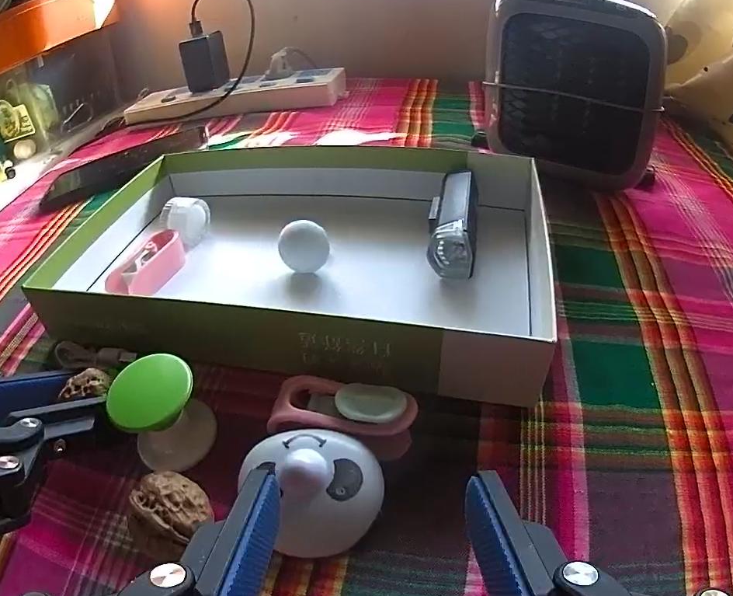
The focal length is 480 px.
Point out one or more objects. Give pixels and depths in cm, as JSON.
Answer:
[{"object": "white round toy", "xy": [310, 502], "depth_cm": 12.8}]

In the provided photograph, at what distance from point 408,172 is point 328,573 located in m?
0.22

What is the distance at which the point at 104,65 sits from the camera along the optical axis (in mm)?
579

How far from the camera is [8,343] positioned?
0.728ft

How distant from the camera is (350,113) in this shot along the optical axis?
436 millimetres

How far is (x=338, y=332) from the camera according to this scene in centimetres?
16.3

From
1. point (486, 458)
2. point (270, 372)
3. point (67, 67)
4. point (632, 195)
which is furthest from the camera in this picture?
point (67, 67)

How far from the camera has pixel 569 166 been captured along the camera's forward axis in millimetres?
288

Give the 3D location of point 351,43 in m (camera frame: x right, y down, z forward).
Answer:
(-0.019, -0.329, 0.553)

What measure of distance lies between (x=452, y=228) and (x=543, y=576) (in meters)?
0.16

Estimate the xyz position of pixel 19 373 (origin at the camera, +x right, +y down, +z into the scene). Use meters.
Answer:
(-0.184, 0.033, 0.202)

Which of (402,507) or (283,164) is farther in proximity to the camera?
(283,164)

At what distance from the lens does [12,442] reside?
10.7 cm

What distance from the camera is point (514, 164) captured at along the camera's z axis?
25.3 cm

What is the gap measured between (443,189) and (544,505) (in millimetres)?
164

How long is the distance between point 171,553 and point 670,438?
180mm

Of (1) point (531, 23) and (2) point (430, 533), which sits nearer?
(2) point (430, 533)

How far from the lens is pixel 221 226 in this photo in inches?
11.00
